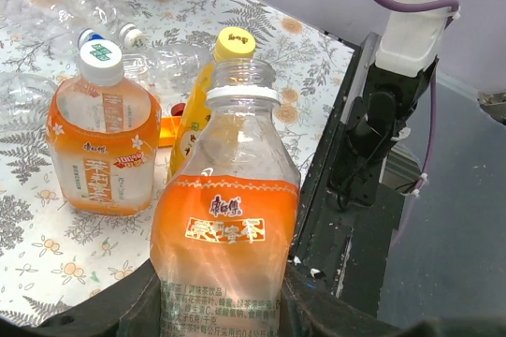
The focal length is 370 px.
Edge to edge, the orange bottle seen at column 103, row 131 spans 8.9 centimeters.
The estimated width of the white cap seen at column 101, row 65 is 2.9 centimeters.
The z-distance from the camera to the white cap seen at column 101, row 65 is 25.6 centimeters.
